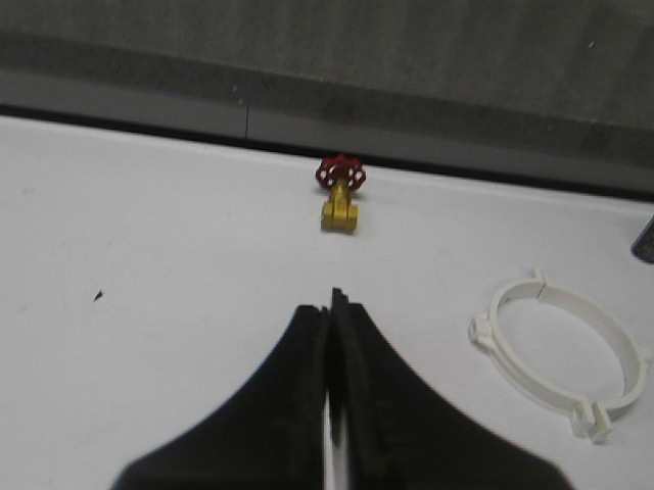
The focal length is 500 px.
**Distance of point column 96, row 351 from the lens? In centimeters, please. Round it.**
35 centimeters

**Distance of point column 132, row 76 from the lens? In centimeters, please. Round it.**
52 centimeters

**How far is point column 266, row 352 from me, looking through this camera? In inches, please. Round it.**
15 inches

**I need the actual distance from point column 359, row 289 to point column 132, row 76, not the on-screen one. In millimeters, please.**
322 millimeters

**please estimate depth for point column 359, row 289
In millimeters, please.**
438 millimeters

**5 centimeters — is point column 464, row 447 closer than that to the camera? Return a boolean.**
False

